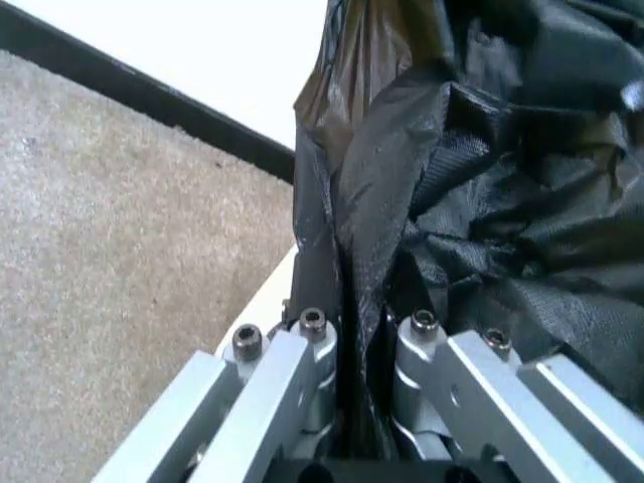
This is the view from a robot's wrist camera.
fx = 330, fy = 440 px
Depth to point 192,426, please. 6.5 centimeters
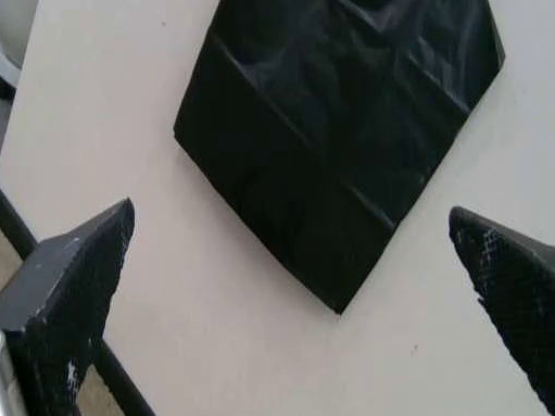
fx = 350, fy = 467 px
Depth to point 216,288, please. 54.8 centimeters
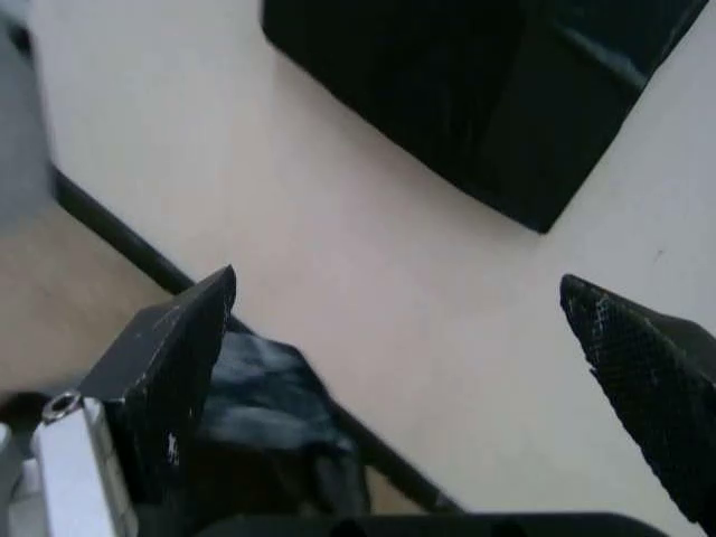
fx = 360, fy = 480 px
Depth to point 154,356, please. 7.7 centimeters
